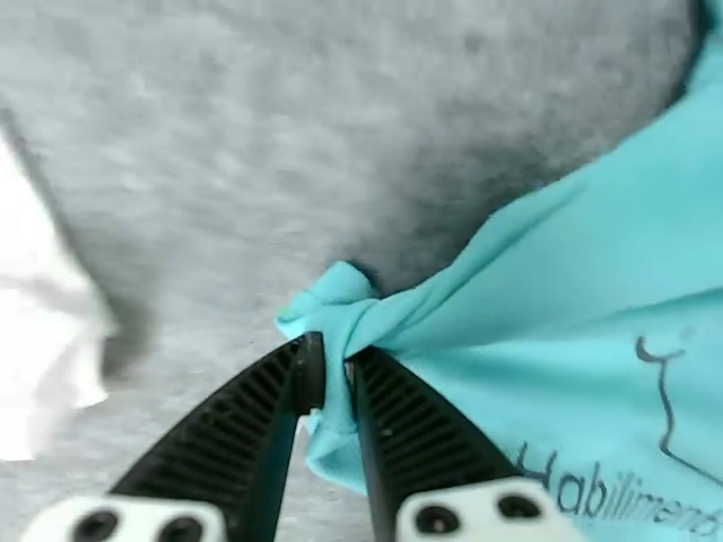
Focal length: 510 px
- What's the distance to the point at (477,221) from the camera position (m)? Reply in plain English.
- It's about 0.143 meters away.
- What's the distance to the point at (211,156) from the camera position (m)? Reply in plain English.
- It's about 0.131 meters away.
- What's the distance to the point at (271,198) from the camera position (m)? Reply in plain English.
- It's about 0.138 meters away.
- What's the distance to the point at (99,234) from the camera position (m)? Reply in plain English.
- It's about 0.144 meters away.
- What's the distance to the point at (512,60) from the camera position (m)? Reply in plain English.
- It's about 0.120 meters away.
